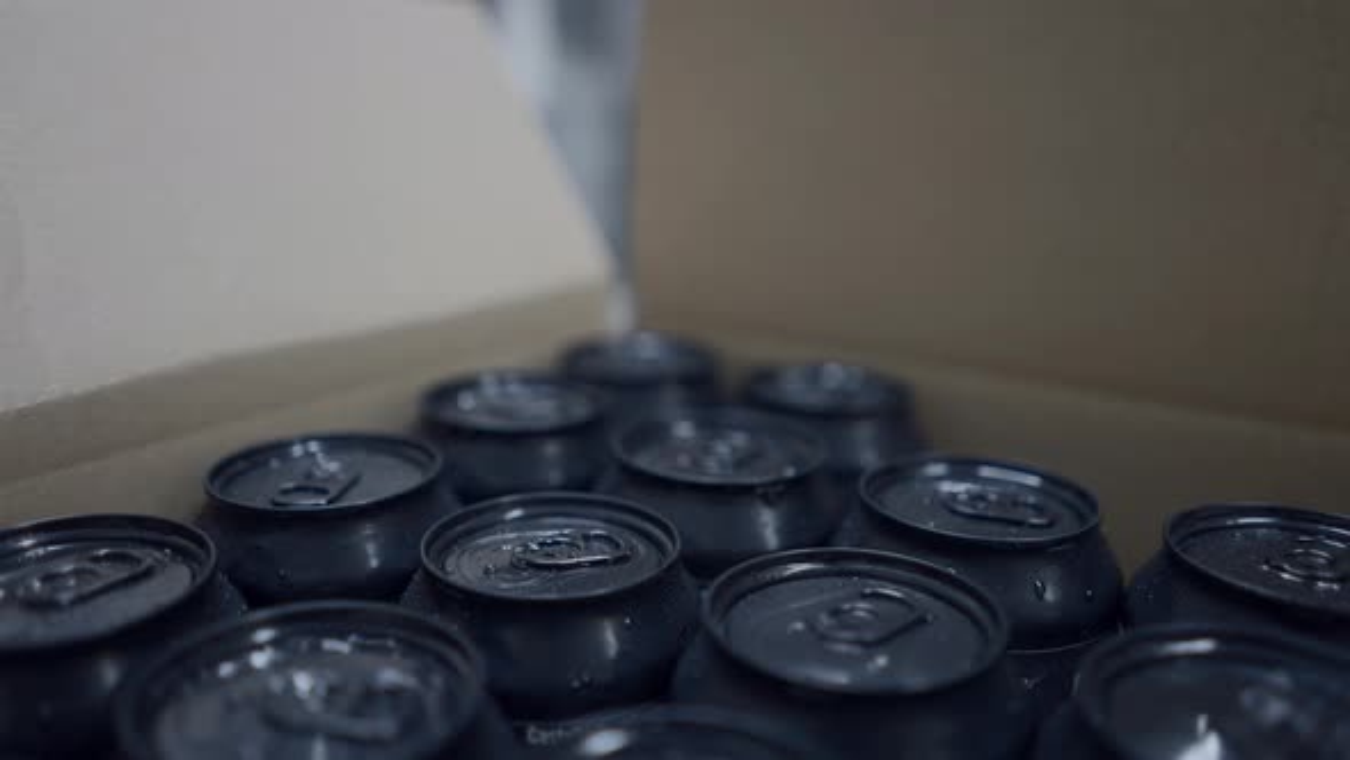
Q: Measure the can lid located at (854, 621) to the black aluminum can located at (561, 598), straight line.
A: about 5.2 cm
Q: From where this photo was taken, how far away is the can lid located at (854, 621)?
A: about 29.9 cm
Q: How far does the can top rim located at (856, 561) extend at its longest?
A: about 5.7 cm
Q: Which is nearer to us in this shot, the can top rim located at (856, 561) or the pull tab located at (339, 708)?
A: the pull tab
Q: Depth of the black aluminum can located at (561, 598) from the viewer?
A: about 29.6 cm
